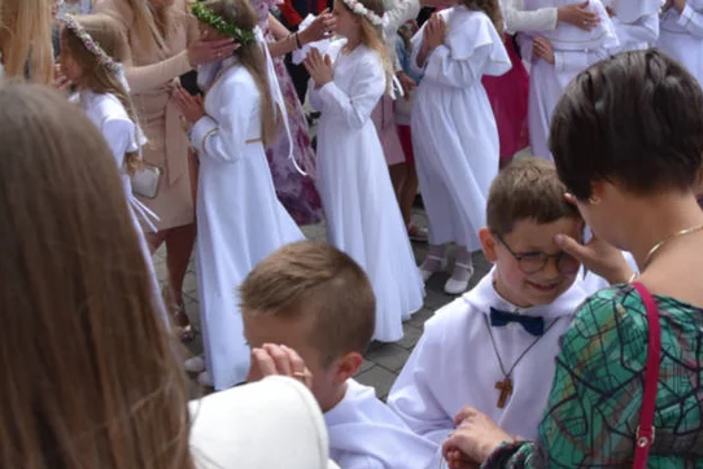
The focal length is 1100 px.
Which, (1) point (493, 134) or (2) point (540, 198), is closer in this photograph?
(2) point (540, 198)

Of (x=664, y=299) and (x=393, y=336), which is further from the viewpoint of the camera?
(x=393, y=336)

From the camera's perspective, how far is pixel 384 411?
2.69 meters

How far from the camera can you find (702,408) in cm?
180

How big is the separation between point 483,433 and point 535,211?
2.36ft

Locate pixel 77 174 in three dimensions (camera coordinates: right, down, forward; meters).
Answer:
(-0.27, -0.06, 1.11)

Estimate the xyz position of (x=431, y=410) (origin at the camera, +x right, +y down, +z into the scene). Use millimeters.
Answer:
(208, 455, 2856)

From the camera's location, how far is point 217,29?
16.2 feet

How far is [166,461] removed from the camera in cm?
116

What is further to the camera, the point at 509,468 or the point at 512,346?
the point at 512,346

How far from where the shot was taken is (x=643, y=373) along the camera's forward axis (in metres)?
1.76

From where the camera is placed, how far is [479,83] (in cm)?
642

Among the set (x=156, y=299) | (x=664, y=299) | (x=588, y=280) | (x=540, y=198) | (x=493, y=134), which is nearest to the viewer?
(x=156, y=299)

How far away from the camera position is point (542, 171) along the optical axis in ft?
9.03

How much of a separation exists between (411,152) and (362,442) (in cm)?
435

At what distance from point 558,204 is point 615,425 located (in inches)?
38.8

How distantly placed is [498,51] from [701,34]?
2.66m

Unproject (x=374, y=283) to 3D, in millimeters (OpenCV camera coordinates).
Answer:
(118, 245, 5578)

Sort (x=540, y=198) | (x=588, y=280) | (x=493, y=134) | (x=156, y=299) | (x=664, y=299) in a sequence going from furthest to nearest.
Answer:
(x=493, y=134), (x=588, y=280), (x=540, y=198), (x=664, y=299), (x=156, y=299)

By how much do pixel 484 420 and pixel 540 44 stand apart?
5.26 m

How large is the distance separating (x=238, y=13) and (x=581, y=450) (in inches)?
138

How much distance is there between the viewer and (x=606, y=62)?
1979mm

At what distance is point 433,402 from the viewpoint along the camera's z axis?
2.87 meters
